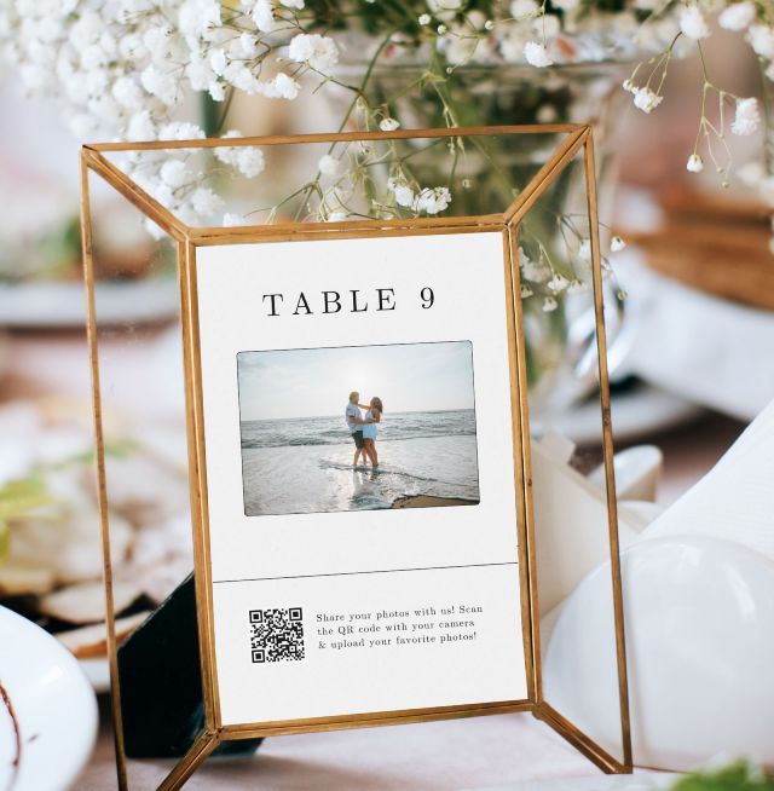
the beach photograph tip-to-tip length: 3.0 inches
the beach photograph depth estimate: 18.5 inches
